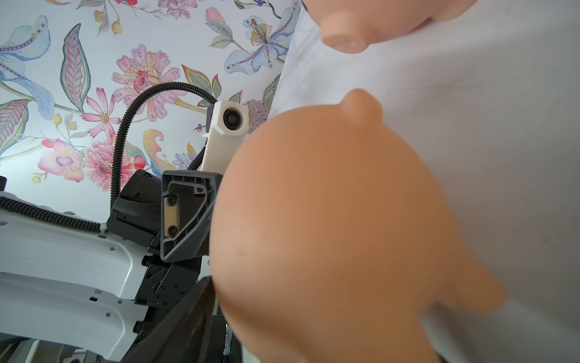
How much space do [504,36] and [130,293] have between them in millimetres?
329

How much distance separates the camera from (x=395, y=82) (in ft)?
0.465

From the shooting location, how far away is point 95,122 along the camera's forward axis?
1.569 feet

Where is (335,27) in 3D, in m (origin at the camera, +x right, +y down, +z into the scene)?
(0.031, -0.081, 0.120)

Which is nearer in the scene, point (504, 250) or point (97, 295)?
point (504, 250)

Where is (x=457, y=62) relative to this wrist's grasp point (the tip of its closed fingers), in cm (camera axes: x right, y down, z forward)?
(9.1, -10.5, 1.1)

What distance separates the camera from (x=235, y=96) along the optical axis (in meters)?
0.544

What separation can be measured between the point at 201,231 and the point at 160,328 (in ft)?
0.223

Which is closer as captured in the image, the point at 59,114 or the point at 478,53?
the point at 478,53

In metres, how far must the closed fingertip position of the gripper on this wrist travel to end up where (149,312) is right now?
0.217

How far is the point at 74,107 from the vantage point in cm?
45.9

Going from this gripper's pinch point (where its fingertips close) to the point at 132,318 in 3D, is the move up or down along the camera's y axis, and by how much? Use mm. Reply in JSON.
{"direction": "down", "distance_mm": 95}

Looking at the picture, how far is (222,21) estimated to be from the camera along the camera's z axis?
489 mm

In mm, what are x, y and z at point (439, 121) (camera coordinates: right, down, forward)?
(83, -26, 108)

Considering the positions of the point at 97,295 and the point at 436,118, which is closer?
the point at 436,118

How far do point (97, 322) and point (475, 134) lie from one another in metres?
0.347

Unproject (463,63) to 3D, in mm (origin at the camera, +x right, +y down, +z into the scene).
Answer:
(92, -52, 103)

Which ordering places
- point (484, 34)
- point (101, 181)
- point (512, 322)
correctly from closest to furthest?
point (512, 322)
point (484, 34)
point (101, 181)

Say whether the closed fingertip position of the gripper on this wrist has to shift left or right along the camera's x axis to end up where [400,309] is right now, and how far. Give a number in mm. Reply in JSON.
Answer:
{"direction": "right", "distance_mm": 34}

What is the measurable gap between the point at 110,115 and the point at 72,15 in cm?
18.7

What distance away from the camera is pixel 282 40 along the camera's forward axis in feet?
1.748

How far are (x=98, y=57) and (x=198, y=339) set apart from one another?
1.978ft

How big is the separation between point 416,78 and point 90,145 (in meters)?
0.658

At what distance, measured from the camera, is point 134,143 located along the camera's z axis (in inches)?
20.21

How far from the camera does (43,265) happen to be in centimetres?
18.8

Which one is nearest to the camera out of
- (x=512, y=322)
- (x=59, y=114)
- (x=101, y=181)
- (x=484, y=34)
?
(x=512, y=322)

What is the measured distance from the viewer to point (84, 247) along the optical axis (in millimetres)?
194
